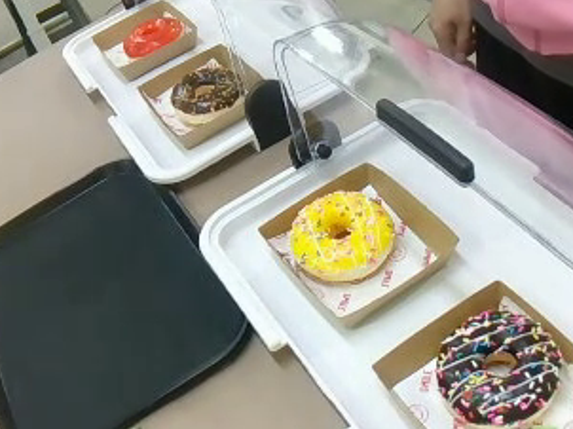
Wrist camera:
Which one's further back, the spot at pixel <196, 145> or the spot at pixel <249, 268>?
a. the spot at pixel <249, 268> b. the spot at pixel <196, 145>
b
Which one's further back, the spot at pixel <492, 340> or the spot at pixel <19, 42>?
a. the spot at pixel <19, 42> b. the spot at pixel <492, 340>
a
Which one's further back, the spot at pixel <424, 200> or the spot at pixel <532, 422>?
a. the spot at pixel <424, 200> b. the spot at pixel <532, 422>
a
Give me the direct distance from the spot at pixel <249, 268> to the spot at pixel <196, 145>.
a. 10.9 centimetres b. 3.0 centimetres c. 20.8 centimetres d. 5.8 centimetres
c
